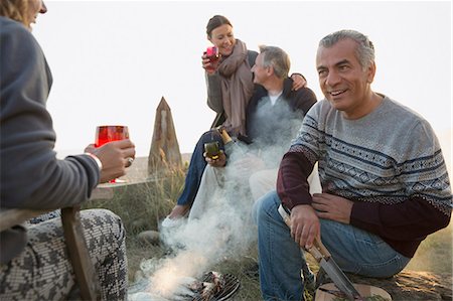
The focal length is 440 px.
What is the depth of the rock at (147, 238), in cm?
478.1
